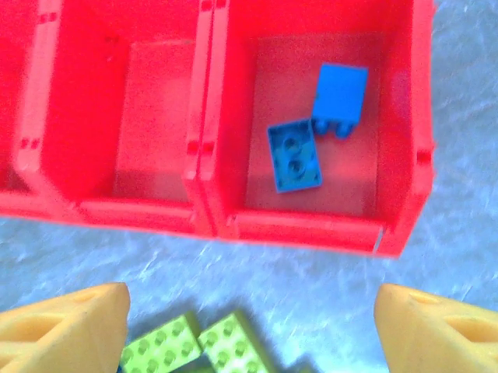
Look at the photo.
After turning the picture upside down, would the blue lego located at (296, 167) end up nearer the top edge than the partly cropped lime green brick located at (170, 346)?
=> no
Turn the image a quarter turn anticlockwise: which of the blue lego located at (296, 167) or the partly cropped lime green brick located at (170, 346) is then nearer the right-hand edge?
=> the partly cropped lime green brick
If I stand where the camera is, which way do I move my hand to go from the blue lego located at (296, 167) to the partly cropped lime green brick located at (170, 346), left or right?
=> left
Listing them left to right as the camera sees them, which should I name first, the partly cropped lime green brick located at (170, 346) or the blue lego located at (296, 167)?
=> the partly cropped lime green brick
